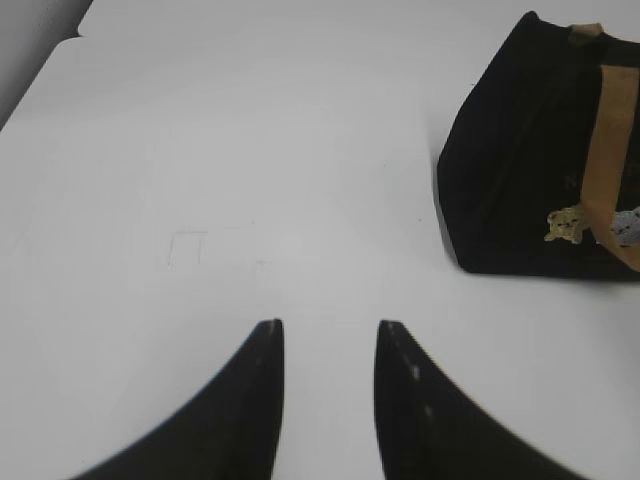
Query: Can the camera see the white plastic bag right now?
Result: no
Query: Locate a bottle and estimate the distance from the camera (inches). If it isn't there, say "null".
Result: null
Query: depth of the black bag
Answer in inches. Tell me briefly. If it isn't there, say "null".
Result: 14 inches, roughly.
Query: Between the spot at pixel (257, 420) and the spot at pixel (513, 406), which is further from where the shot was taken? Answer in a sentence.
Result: The spot at pixel (513, 406) is the more distant one.
